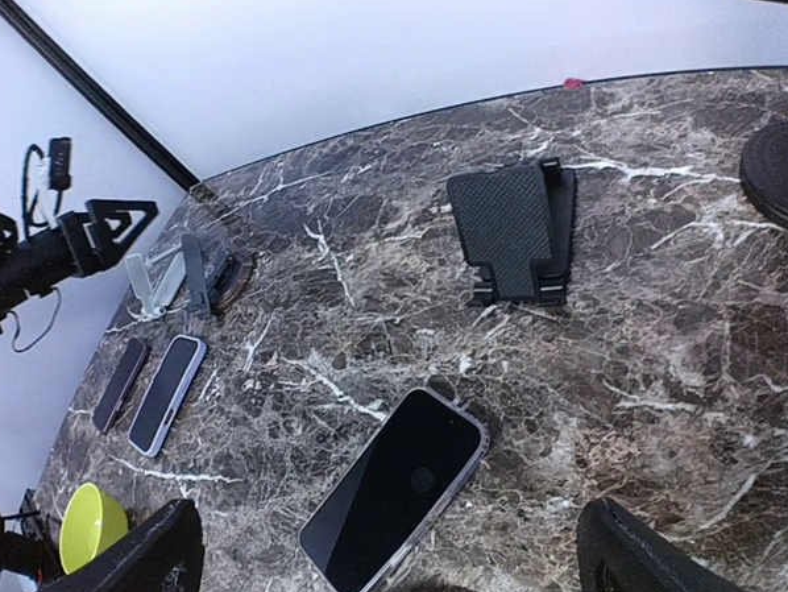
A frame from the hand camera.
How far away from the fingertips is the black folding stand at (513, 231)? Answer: 23.7 centimetres
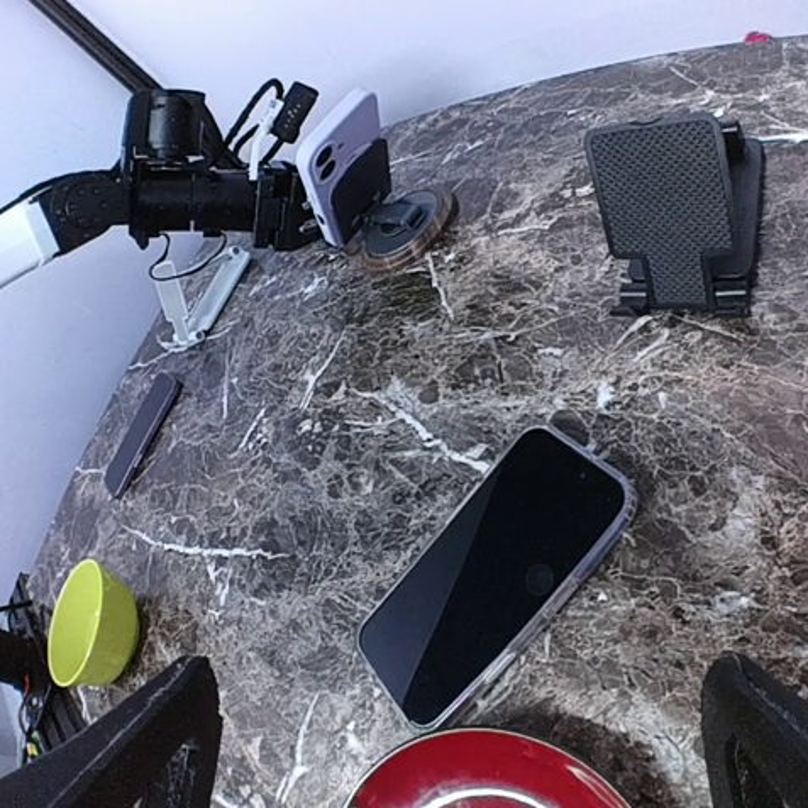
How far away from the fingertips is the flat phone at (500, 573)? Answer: 16.3 centimetres
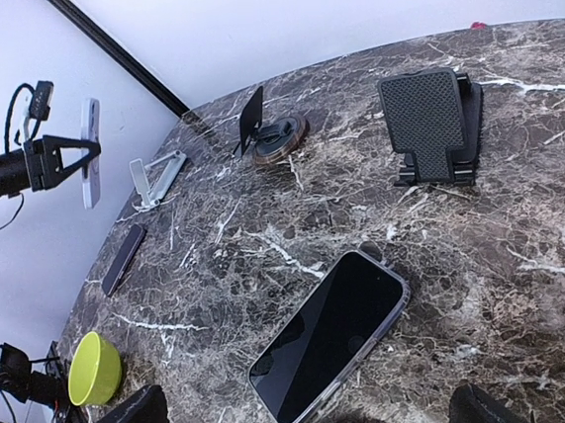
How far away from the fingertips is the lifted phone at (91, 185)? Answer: 43.3 centimetres
